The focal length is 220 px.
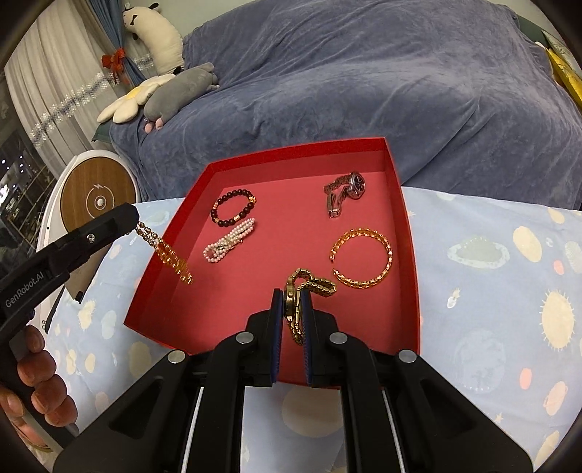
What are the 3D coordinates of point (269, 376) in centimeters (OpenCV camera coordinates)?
(-0.7, 4.6, 6.4)

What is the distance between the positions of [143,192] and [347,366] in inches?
50.11

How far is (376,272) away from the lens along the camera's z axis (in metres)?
0.181

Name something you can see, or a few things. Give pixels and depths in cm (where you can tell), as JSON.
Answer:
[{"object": "pearl bracelet", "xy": [229, 244]}, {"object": "red tray", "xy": [407, 233], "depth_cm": 14.3}, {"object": "gold bangle", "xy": [364, 258]}, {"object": "dark bead bracelet", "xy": [233, 209]}, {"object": "gold chain", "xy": [167, 253]}, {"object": "gold watch", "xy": [290, 297], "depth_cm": 12.0}]

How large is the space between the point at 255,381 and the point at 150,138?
1137 mm

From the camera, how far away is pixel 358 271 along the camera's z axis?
188 millimetres

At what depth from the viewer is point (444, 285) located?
151mm

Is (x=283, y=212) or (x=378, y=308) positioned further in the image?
(x=283, y=212)

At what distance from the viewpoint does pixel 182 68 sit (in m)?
1.113

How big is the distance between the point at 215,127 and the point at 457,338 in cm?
83.2

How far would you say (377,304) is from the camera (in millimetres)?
165

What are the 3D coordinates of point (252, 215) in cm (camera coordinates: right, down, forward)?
(-4.8, -2.5, 27.2)

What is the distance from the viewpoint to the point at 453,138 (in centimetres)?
46.1

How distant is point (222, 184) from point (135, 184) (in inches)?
38.72

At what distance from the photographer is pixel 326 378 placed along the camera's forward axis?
65mm

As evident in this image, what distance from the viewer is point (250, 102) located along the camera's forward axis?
0.649m

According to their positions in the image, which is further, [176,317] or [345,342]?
[176,317]

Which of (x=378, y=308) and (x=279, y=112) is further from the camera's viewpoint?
(x=279, y=112)
